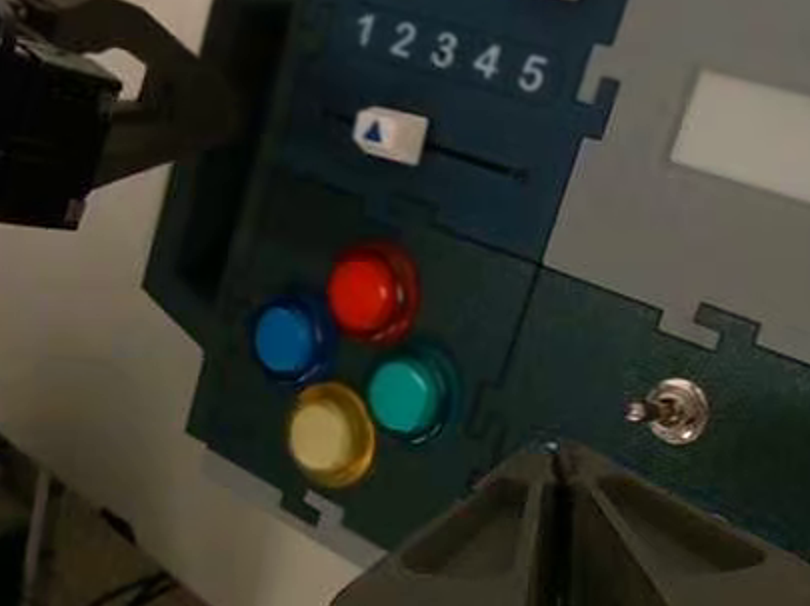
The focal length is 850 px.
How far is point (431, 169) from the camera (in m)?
0.255
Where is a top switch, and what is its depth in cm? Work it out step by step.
Position in the image: (675, 415)
Endpoints: (648, 393), (705, 427)
Size in pixels = √((705 − 648)² + (427 − 393)²) = 66 px
True size ≈ 1.7 cm
Depth = focal length × true size / size in pixels = 850 × 1.7 / 66 = 21.9 cm
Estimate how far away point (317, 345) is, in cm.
26.8
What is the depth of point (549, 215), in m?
0.239
